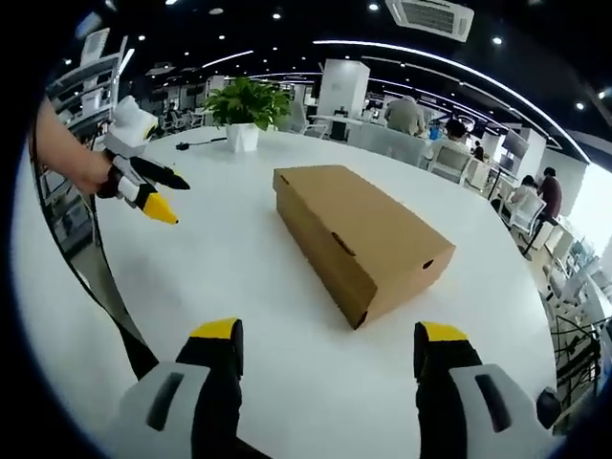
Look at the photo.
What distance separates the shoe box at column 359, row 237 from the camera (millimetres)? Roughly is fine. 219 millimeters.
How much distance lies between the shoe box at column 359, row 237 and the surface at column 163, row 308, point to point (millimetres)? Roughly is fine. 272 millimeters.
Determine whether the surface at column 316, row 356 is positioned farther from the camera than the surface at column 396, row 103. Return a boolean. False
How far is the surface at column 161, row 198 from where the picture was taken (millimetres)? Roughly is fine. 187 millimeters.
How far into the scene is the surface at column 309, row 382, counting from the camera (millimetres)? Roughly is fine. 168 millimeters.
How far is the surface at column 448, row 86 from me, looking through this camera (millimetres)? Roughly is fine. 3823 millimeters.
